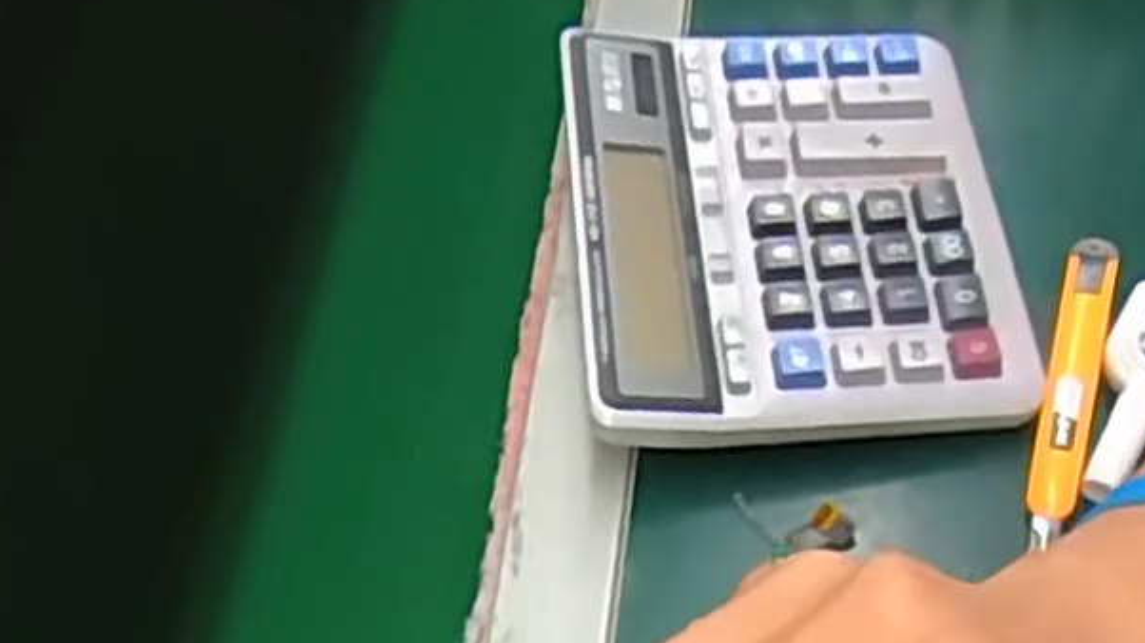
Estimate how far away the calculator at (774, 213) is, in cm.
51.2
